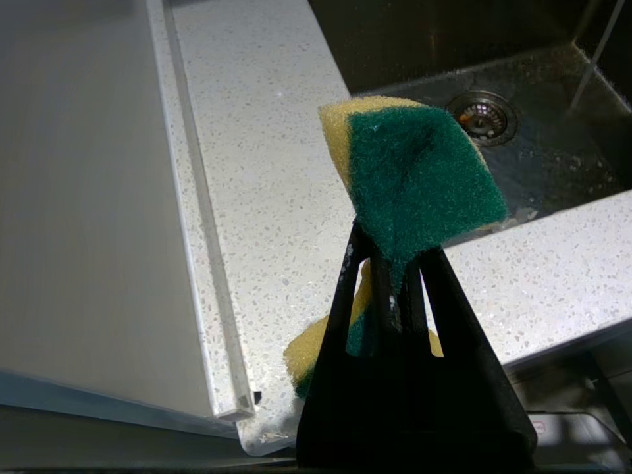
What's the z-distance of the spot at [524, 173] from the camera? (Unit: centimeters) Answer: 63.2
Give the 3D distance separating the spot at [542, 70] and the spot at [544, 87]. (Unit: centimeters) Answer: 4.1
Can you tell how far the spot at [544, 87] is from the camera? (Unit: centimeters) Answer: 70.9
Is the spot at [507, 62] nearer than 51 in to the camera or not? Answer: Yes
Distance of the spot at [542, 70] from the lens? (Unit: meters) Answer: 0.726
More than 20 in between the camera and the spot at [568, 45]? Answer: Yes
